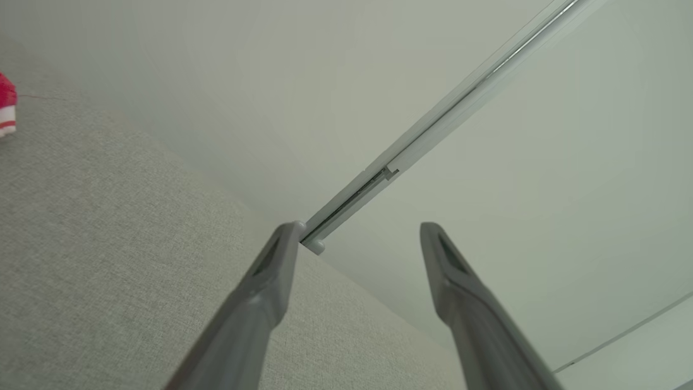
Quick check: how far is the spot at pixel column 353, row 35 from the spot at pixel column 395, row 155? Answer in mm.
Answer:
approx 260 mm
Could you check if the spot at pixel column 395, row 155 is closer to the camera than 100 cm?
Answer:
yes
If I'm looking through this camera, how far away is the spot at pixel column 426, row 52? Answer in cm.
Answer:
The spot at pixel column 426, row 52 sits about 62.1 cm away.
